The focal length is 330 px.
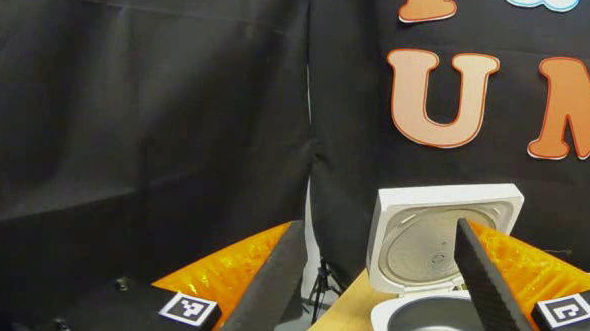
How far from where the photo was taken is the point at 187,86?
2.260 ft

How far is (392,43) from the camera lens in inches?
33.56

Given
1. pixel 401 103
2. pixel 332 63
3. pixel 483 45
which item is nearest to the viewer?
pixel 483 45

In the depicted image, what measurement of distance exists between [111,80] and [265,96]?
0.465 meters

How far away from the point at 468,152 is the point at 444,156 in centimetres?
7.3

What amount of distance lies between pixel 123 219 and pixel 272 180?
19.22 inches

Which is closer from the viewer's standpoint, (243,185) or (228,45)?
(228,45)

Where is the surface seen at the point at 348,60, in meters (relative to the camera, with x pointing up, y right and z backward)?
(0.378, 0.163, -0.962)

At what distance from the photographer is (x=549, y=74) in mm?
602

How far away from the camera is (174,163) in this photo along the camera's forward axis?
698 millimetres

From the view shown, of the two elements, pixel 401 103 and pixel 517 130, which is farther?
pixel 401 103

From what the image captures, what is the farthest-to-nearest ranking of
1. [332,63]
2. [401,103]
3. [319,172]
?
[319,172]
[332,63]
[401,103]

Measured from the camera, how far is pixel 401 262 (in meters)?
0.472

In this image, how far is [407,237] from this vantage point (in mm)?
441

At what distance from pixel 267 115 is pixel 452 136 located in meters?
0.533

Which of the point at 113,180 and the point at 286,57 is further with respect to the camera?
the point at 286,57

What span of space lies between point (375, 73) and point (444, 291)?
0.732 m

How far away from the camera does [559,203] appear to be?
0.669 meters

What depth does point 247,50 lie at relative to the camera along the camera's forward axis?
2.653 ft

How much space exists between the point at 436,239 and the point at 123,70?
2.144 feet

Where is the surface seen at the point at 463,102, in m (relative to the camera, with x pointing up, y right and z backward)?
(0.182, 0.455, -0.767)

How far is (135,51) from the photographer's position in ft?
1.857

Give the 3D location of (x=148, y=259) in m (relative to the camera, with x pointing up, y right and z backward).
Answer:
(-0.258, -0.345, -0.659)
